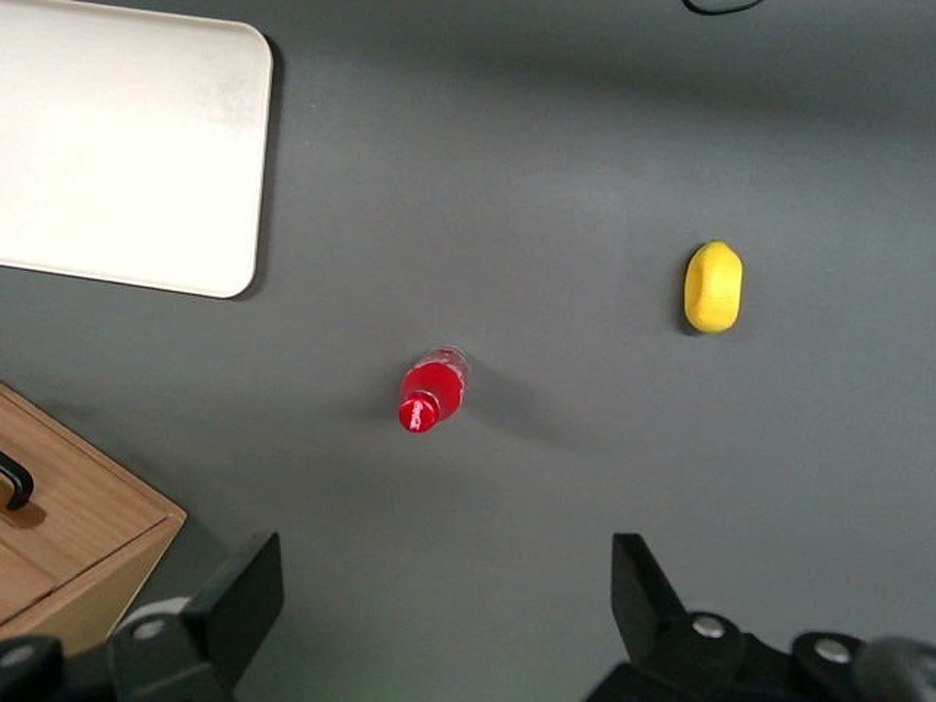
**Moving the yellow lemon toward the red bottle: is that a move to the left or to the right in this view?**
left

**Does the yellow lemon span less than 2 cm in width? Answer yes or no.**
no

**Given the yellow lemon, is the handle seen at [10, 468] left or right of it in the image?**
left

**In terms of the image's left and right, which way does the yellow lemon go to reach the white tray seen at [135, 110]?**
left

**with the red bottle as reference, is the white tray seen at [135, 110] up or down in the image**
up

